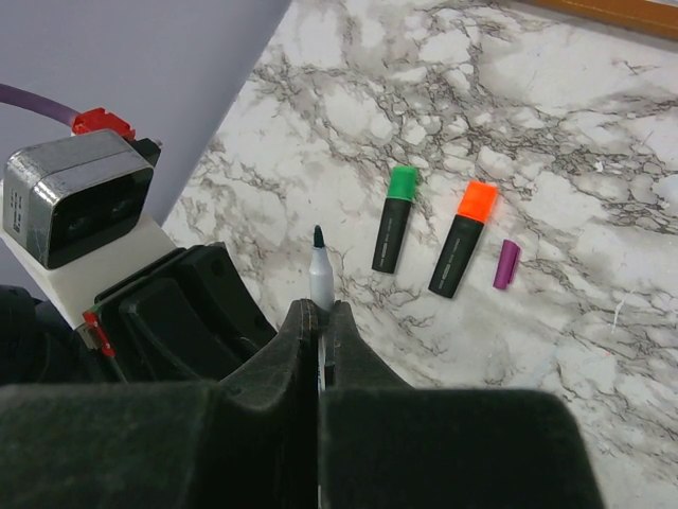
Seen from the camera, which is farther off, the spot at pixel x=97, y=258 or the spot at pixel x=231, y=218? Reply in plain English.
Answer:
That would be the spot at pixel x=231, y=218.
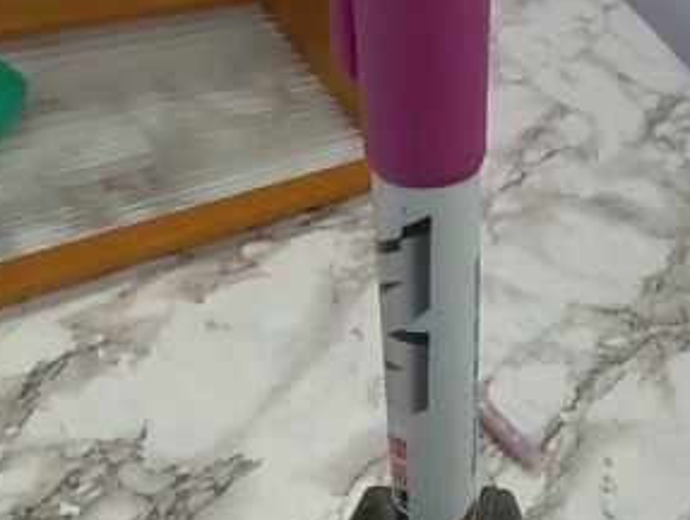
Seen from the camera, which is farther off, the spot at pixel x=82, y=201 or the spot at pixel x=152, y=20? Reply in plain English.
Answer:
That would be the spot at pixel x=152, y=20.
